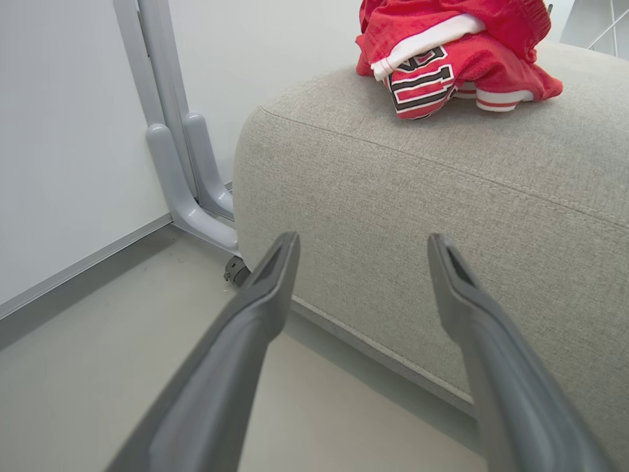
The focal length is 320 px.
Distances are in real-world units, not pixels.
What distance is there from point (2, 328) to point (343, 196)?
21.83 inches

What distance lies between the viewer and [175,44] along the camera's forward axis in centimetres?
49.9

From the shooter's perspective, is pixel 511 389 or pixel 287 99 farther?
pixel 287 99

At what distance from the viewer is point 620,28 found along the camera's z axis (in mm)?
2330

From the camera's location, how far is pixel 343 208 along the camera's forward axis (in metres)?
0.288

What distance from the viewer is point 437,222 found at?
0.791 feet

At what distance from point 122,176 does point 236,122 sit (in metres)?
0.234

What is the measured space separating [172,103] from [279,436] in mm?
508

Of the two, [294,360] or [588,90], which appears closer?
[588,90]

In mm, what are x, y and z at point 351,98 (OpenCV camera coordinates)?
(37, -137, 311)

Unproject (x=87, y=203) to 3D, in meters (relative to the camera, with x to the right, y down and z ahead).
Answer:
(-0.321, -0.047, 0.489)

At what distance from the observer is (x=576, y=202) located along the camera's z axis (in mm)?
200

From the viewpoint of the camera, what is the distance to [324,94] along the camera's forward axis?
32.6 cm

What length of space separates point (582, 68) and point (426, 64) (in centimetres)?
33.1

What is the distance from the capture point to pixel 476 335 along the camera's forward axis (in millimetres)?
70

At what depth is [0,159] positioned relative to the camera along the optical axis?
15.30 inches

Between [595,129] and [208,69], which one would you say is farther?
[208,69]
